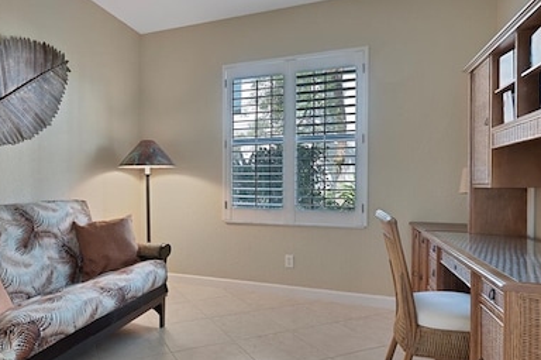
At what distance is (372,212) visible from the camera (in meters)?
3.42

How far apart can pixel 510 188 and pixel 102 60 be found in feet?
11.4

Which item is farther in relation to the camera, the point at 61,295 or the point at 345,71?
the point at 345,71

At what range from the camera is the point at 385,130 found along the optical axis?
11.1 feet

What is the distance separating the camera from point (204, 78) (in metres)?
3.78

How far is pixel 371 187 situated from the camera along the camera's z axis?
11.2 feet

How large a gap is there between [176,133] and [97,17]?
1376 millimetres

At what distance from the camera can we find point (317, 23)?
3.53m

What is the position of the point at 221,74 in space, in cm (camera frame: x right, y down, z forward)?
(-54, -112, 374)

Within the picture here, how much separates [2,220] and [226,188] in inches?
84.0

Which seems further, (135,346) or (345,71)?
(345,71)

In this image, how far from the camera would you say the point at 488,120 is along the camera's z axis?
2.48m

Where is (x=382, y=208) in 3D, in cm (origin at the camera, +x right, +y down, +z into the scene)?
(94, 25, 342)

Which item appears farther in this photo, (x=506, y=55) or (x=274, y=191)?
(x=274, y=191)

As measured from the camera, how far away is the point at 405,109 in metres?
3.36

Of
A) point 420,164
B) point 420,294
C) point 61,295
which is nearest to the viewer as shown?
point 61,295

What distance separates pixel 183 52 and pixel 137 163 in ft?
4.63

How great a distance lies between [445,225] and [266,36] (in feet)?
7.65

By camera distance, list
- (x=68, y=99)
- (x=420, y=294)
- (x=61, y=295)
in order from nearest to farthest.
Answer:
(x=61, y=295), (x=420, y=294), (x=68, y=99)

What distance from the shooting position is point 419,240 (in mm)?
3027

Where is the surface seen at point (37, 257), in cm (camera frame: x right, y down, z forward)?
(-156, 52, 214)

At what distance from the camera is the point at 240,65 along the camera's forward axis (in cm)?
370

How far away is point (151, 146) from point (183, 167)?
0.57 meters
